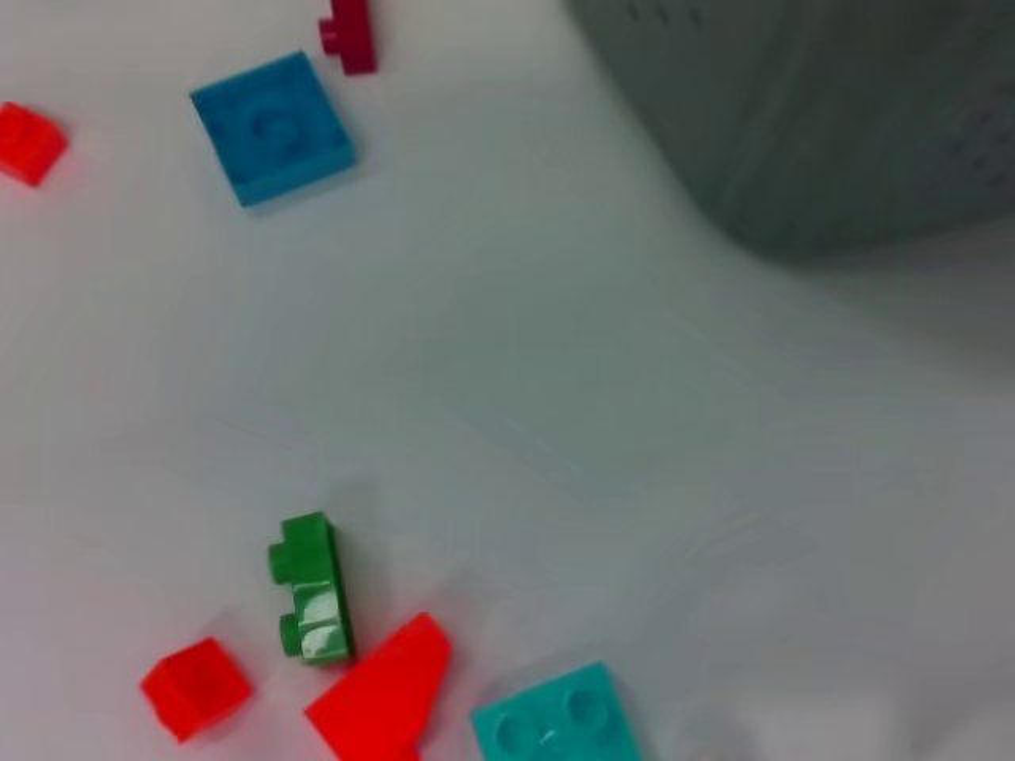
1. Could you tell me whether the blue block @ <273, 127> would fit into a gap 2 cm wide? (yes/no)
No.
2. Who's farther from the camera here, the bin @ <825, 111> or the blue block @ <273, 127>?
blue block
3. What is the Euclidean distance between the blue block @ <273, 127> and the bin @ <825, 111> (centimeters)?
13.8
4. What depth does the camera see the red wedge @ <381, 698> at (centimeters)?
20.2
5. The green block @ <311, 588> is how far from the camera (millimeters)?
207
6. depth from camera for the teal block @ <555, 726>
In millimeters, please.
203
